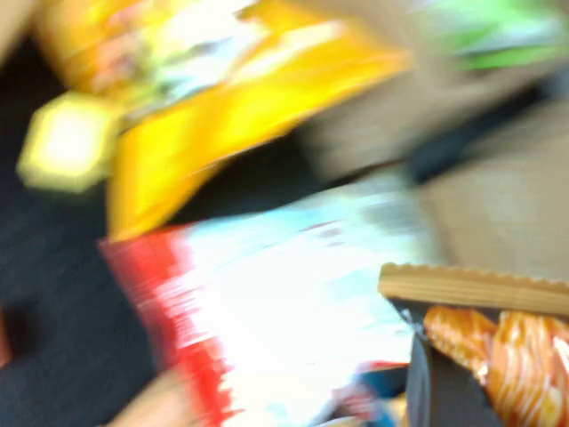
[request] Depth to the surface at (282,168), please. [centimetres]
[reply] About 36.8 cm.
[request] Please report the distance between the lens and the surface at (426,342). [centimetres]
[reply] About 10.6 cm.
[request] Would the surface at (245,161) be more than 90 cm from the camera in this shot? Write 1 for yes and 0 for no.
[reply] 0
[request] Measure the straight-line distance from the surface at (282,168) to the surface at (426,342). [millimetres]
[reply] About 271 mm.
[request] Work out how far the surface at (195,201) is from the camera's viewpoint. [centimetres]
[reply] About 35.2 cm.
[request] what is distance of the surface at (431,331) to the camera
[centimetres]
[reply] About 10.6 cm.
